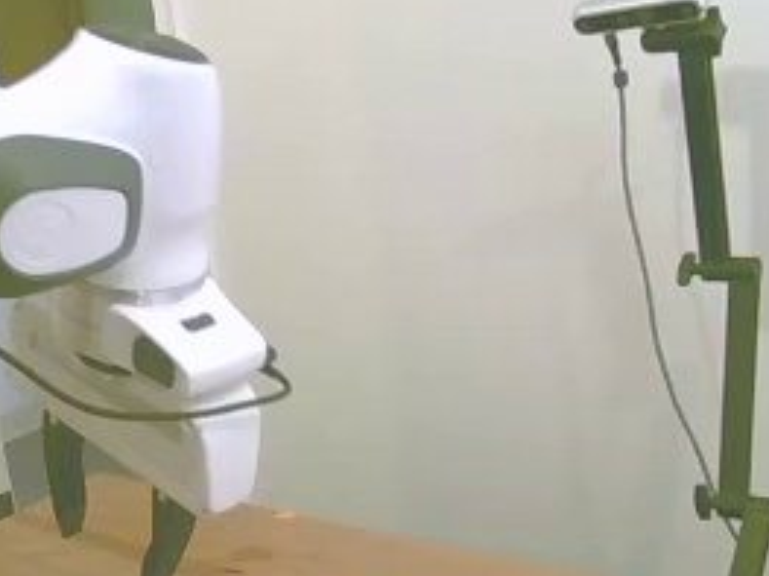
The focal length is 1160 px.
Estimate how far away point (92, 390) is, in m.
0.709
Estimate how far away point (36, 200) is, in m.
0.552
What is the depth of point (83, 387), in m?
0.714
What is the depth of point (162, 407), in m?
0.670
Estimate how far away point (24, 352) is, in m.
0.749
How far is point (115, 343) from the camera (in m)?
0.646
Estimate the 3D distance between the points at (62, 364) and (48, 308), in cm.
3.6
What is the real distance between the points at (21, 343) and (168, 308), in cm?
14.6
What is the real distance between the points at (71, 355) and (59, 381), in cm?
2.3
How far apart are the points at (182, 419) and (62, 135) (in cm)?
18.0
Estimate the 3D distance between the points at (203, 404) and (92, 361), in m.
0.083
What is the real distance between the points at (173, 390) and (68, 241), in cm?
10.7
